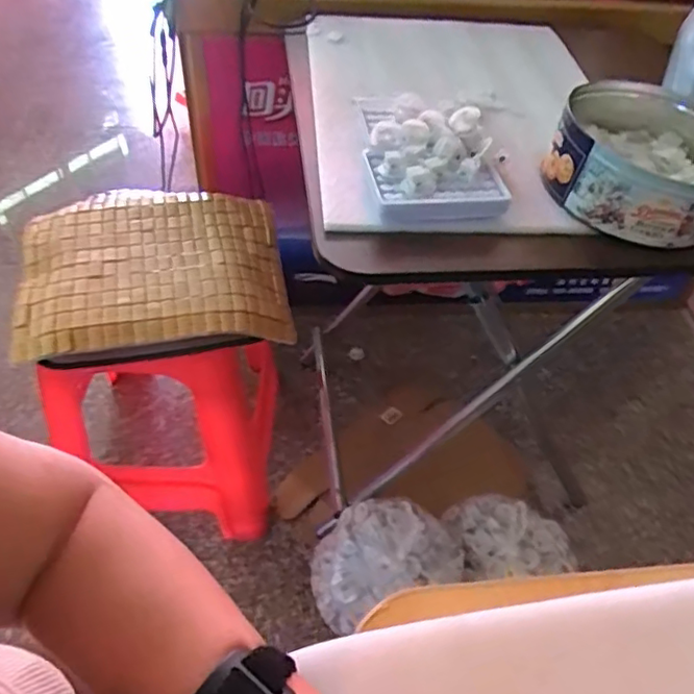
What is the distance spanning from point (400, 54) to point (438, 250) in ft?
1.380

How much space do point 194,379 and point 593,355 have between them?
3.005ft

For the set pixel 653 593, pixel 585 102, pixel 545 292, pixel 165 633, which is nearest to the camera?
pixel 165 633

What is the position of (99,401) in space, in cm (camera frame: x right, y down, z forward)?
(-52.1, 11.5, 133.1)

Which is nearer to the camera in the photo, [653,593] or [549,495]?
[653,593]

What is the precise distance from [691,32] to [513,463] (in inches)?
31.87

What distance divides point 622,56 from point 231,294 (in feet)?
2.503

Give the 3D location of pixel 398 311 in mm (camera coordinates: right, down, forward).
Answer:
(119, -83, 1454)

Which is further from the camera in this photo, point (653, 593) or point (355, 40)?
point (355, 40)

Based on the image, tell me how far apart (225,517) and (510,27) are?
924 millimetres

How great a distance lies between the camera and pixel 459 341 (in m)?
1.416

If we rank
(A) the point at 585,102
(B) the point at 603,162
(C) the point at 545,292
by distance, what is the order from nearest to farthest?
1. (B) the point at 603,162
2. (A) the point at 585,102
3. (C) the point at 545,292

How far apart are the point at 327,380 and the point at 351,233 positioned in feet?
2.526

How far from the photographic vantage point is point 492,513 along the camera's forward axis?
3.316 ft

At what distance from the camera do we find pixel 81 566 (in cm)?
30.0

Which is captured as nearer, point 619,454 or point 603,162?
point 603,162

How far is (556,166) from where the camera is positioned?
638 mm

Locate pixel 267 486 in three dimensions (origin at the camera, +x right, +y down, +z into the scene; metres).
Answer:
(-0.151, 0.263, 1.197)

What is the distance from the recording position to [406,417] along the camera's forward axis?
4.339 feet

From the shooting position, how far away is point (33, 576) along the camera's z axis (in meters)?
0.302

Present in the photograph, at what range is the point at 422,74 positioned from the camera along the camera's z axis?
92.8 cm

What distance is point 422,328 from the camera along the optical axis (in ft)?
4.737

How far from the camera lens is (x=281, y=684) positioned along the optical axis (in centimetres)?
27.4
